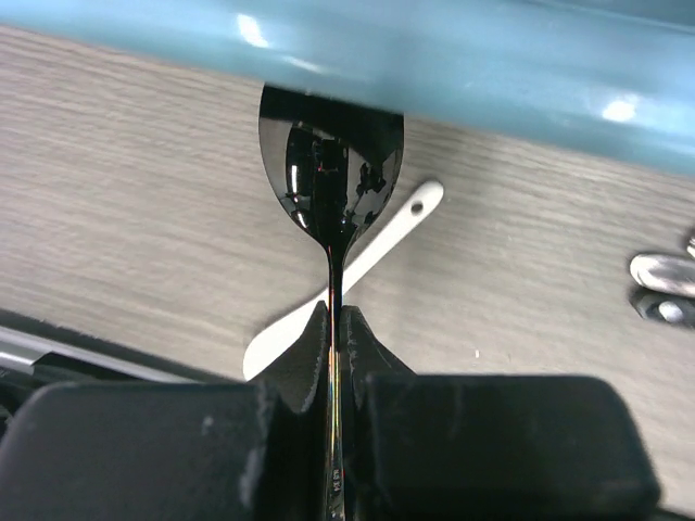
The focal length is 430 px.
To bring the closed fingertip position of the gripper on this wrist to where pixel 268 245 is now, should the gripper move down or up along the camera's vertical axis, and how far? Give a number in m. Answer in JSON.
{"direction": "up", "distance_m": 0.026}

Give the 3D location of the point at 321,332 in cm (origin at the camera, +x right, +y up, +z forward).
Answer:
(-0.7, -1.9, 11.8)

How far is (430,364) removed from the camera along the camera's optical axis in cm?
20.3

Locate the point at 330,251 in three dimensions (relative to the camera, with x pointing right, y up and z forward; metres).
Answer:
(-0.006, 0.004, 0.136)

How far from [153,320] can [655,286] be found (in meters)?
0.231

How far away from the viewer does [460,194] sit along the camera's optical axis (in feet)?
0.555

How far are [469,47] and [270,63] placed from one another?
0.034m

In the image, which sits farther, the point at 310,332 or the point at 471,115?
the point at 310,332

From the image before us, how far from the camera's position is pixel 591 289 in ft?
0.576

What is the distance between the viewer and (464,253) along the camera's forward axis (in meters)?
0.179

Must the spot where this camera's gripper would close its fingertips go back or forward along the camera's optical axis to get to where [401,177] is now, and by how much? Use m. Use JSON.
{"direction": "forward", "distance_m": 0.021}

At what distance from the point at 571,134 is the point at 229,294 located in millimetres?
169

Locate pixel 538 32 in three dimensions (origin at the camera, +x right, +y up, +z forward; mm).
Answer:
(30, 37, 67)

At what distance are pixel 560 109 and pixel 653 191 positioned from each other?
0.118 metres

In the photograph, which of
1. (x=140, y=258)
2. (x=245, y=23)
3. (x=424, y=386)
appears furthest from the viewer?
(x=140, y=258)

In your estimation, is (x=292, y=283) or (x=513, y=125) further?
(x=292, y=283)

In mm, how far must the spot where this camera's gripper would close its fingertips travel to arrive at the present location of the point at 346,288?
44

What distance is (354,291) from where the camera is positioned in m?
0.195

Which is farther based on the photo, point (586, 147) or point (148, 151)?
point (148, 151)

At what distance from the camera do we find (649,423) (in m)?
0.196

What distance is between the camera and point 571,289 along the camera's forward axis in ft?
0.581

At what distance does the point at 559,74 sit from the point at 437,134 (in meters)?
0.097

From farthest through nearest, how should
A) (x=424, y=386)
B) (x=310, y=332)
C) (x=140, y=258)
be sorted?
(x=140, y=258) > (x=310, y=332) > (x=424, y=386)

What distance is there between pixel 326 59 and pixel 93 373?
24.5cm

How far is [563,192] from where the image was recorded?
0.533ft

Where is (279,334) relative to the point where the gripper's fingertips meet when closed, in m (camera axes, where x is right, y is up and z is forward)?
(-0.030, -0.017, 0.059)

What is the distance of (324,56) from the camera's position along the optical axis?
0.073 meters
